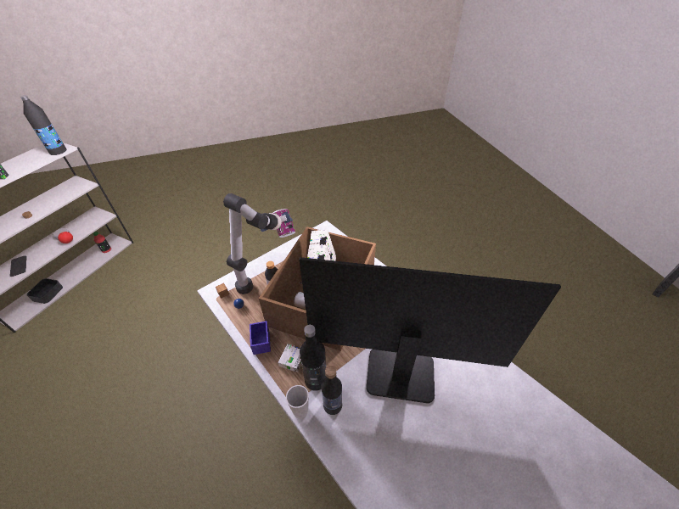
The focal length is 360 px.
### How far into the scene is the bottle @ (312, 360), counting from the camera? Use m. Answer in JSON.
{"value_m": 1.03}

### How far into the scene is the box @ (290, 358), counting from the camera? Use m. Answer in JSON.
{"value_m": 1.22}

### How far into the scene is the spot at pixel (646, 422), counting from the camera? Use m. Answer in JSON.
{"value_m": 1.68}

